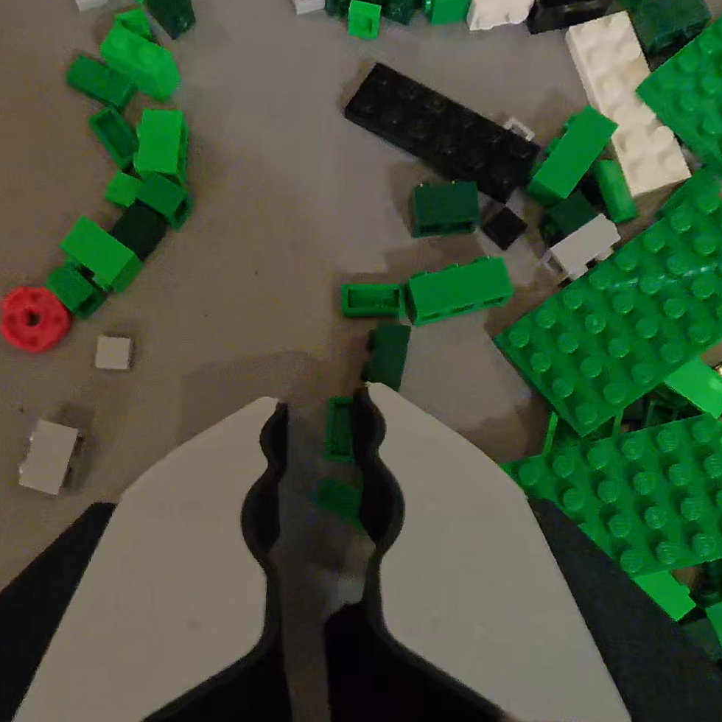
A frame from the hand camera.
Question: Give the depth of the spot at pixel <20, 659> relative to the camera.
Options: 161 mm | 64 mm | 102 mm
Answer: 64 mm

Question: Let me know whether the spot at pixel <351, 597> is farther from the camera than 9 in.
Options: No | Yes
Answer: No

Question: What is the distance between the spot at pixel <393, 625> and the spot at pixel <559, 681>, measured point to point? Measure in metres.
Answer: 0.020 m

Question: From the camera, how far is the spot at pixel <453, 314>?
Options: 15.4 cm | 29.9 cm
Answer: 15.4 cm

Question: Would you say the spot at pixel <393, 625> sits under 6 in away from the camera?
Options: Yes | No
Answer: Yes

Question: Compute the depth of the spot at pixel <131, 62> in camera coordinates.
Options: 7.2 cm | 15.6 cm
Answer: 15.6 cm

